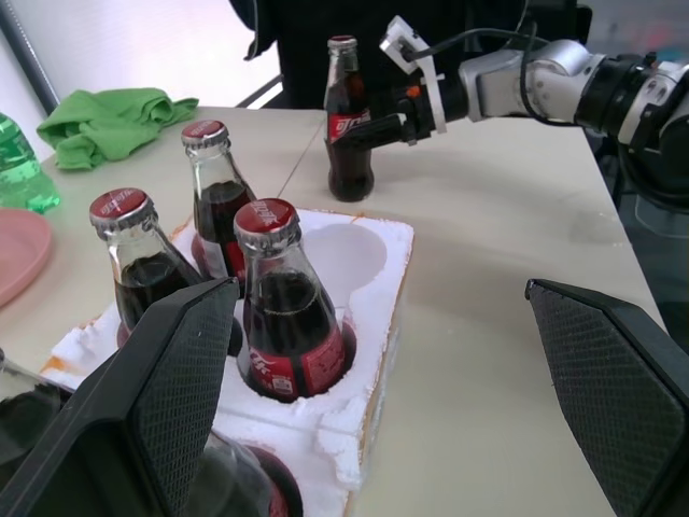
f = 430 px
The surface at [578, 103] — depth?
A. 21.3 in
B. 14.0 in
B
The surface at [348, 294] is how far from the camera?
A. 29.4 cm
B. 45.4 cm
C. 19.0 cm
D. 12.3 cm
A
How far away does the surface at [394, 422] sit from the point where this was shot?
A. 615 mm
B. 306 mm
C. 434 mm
B
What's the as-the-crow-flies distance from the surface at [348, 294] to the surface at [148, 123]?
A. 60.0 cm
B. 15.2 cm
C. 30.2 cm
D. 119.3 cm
A
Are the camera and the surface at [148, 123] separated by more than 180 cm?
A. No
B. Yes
A
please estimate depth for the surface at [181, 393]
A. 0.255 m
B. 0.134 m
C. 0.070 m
C
